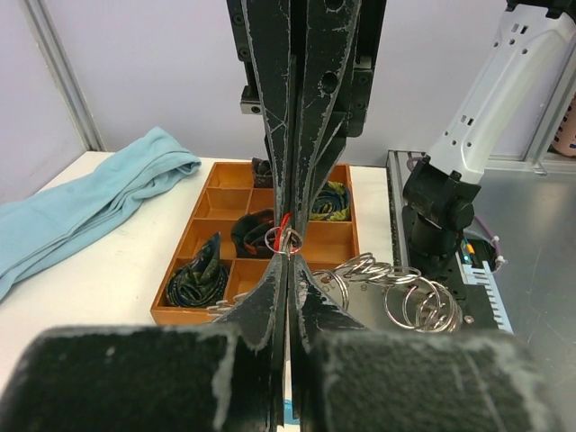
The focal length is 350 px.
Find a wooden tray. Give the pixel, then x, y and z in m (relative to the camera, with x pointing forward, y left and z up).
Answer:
(346, 236), at (0.543, -0.082, -0.032)

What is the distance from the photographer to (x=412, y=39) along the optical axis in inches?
25.40

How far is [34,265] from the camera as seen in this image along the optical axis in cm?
52.9

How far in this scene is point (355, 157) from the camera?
2.677 feet

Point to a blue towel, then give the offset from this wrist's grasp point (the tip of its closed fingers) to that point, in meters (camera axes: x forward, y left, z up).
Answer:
(91, 199), offset (0.463, 0.353, 0.047)

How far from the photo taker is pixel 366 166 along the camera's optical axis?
0.826 meters

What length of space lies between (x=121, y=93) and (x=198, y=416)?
90.5 centimetres

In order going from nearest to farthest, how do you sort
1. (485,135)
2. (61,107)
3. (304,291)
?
(304,291), (485,135), (61,107)

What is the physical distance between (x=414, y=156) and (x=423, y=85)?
150 millimetres

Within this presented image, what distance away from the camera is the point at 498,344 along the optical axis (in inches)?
1.28

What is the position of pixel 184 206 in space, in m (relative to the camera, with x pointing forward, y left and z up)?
(0.659, 0.205, 0.017)

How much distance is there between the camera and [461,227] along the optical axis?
1.519 ft

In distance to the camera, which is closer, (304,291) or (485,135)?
(304,291)

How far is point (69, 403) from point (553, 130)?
2.852ft

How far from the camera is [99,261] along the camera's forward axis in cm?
55.4

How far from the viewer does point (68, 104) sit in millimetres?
803

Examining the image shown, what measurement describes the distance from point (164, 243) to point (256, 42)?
48.8cm

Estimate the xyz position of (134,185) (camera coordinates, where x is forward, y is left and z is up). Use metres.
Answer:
(0.646, 0.294, 0.055)

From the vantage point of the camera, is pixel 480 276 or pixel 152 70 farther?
pixel 152 70
